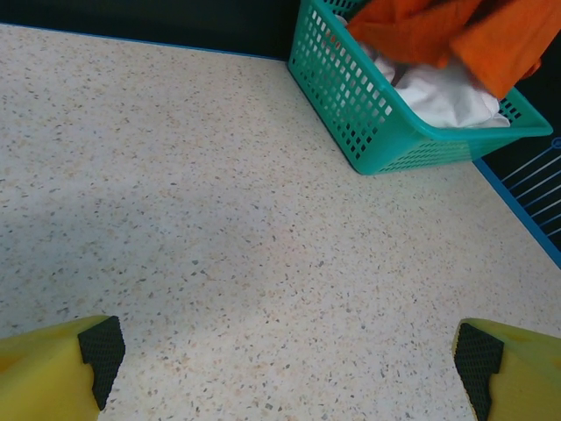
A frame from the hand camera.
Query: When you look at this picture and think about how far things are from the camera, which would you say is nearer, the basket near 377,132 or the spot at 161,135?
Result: The spot at 161,135
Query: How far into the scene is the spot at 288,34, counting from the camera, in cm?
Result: Around 46.4 cm
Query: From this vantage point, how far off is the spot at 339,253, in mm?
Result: Around 310 mm
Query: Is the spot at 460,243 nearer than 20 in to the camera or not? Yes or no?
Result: Yes
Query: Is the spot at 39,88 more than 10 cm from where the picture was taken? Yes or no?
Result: Yes
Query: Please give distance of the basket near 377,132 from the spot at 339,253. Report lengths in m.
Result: Around 0.130 m
